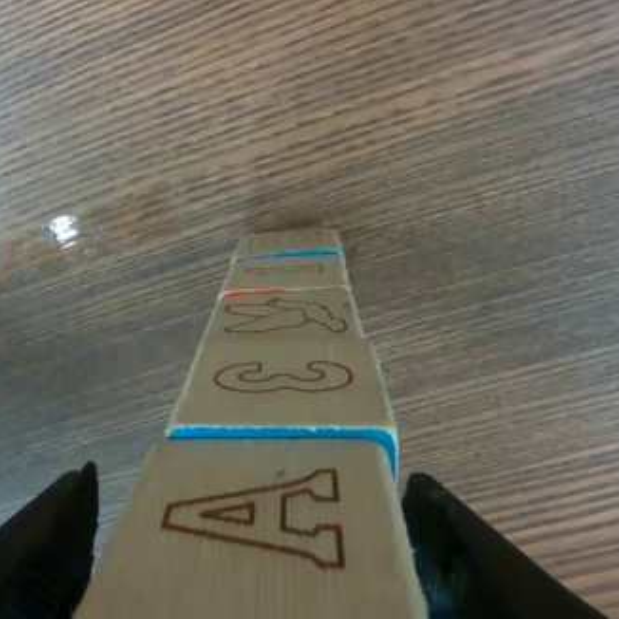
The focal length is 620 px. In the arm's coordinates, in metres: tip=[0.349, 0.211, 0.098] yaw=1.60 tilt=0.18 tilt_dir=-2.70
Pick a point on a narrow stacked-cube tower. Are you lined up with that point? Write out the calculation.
Narrow stacked-cube tower: at (261, 532)
Where the gripper would land: (275, 298)
Gap right in the image: about 0.004 m
Gap up in the image: about 0.018 m, after correcting for the viewing angle (in raw pixels, the point is below the landing spot)
Image right, in the arm's axes = (cos(yaw), sin(yaw)) = (cos(1.60), sin(1.60)) = (-0.029, 1.000)
Image up, in the arm's axes = (-sin(yaw), cos(yaw)) = (-1.000, -0.029)
Move = gap right * image right + gap up * image up = 0.004 * (-0.029, 1.000) + 0.018 * (-1.000, -0.029) = (-0.018, 0.003) m
Goal = tip + move = (0.349, 0.211) + (-0.018, 0.003) = (0.331, 0.214) m
Length of the move = sqrt((-0.018)^2 + 0.003^2) = 0.018 m
Lined up (within 0.02 m)? 0.018 < 0.02, so yes
